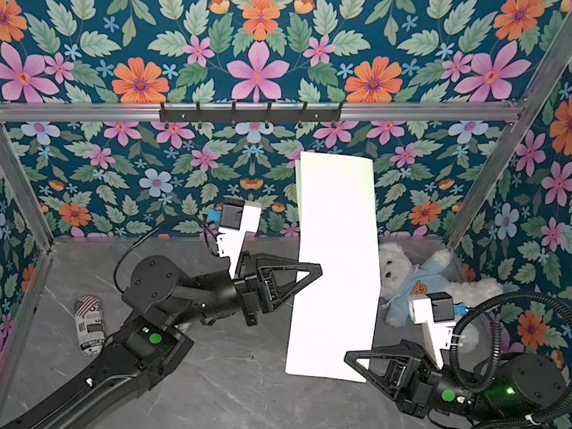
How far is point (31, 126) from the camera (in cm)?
98.9
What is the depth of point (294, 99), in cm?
94.7
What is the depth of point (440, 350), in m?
0.530
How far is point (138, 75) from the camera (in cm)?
89.6
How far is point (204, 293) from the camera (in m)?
0.479
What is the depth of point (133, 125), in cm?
99.4
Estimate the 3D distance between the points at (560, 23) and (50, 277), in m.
1.277
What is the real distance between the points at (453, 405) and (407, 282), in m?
0.548
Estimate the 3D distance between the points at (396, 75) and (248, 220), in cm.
64.2
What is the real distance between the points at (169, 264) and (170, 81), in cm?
60.0
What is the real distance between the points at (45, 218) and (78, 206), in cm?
11.1
